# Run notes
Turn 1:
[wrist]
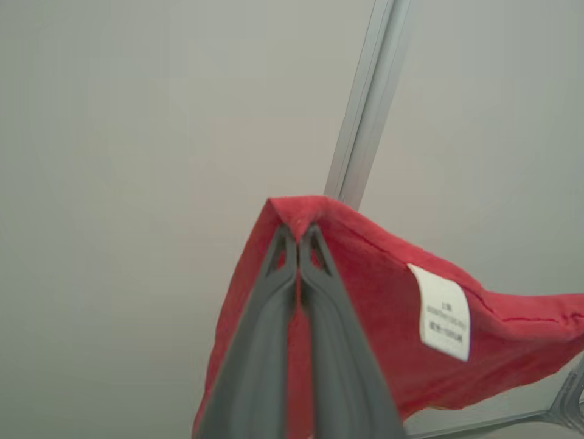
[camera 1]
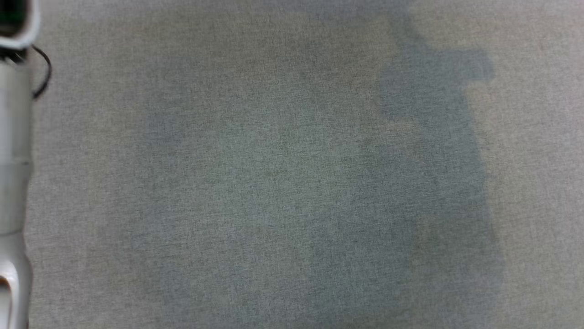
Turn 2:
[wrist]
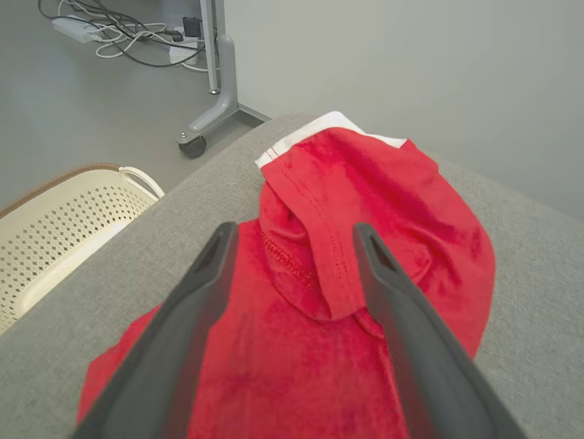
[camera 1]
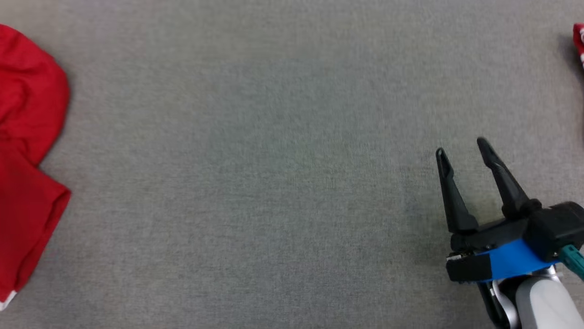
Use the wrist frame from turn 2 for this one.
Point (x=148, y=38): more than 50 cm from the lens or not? Yes
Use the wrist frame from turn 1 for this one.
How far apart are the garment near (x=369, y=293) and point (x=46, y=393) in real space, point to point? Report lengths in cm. 47.8
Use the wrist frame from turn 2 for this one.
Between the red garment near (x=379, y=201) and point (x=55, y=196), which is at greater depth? point (x=55, y=196)
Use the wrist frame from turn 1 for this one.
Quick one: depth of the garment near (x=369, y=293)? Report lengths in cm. 14.2
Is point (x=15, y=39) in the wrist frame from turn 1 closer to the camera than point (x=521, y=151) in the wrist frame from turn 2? Yes
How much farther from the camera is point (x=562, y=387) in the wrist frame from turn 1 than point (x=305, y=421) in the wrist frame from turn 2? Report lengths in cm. 68.6
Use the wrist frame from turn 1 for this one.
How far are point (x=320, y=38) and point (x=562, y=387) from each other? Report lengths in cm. 115.5
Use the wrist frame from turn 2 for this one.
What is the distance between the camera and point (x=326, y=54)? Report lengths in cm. 57.6
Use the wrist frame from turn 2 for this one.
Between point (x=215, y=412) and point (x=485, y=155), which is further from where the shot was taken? point (x=485, y=155)
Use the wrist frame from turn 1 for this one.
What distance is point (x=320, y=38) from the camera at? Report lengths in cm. 37.0
